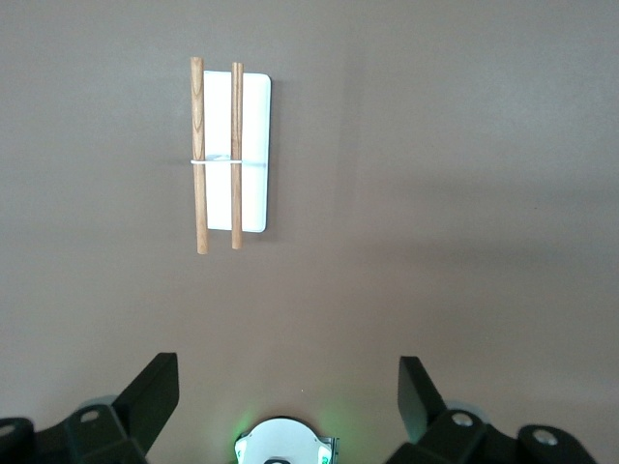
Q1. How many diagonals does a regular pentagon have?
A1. A regular pentagon has five diagonals.

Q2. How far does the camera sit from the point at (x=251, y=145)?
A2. 576mm

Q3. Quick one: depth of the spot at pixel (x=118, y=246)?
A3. 637mm

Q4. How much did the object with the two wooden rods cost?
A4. The photo doesn't show what it cost, so I can't tell.

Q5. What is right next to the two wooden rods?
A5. A white rounded panel

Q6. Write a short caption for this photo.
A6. Gripper facing wooden rods and a white panel

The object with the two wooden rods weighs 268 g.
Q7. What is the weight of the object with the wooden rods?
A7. 268 g

